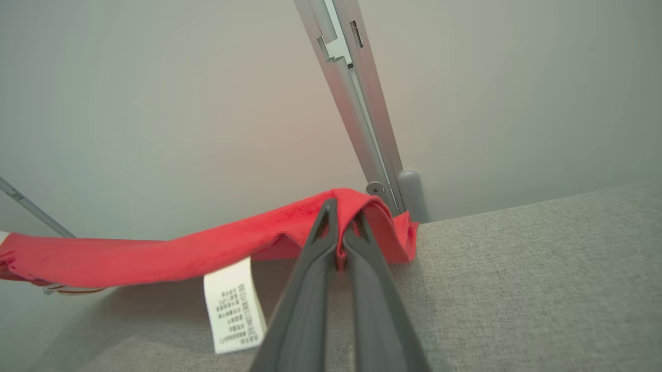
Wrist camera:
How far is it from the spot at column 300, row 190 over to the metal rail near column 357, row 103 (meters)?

0.22

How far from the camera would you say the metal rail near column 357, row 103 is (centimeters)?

42

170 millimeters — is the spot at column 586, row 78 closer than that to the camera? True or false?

False

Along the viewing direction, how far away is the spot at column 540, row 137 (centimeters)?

41

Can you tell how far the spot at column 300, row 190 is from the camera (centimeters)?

54

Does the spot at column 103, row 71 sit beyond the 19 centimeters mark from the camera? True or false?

True

